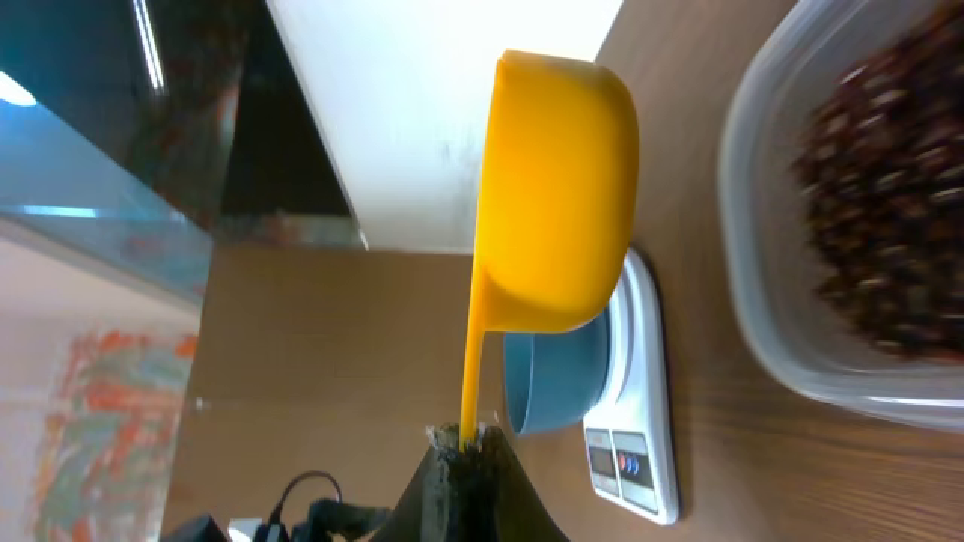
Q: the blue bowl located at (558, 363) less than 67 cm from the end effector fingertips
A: Yep.
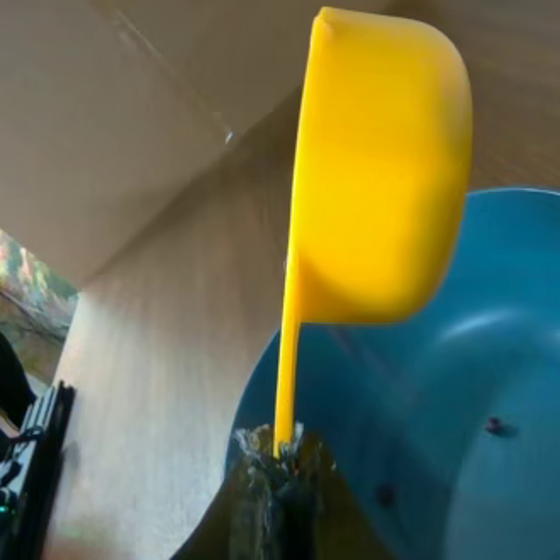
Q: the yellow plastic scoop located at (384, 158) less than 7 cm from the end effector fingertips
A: Yep.
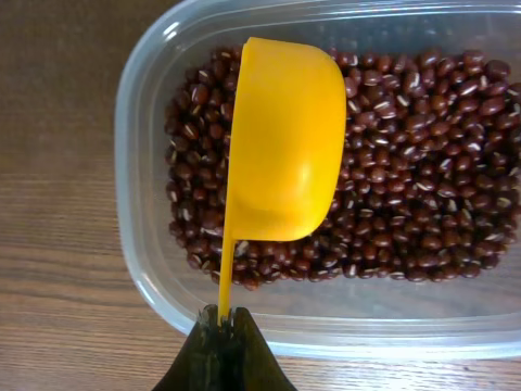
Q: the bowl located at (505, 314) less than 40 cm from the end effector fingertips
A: Yep.
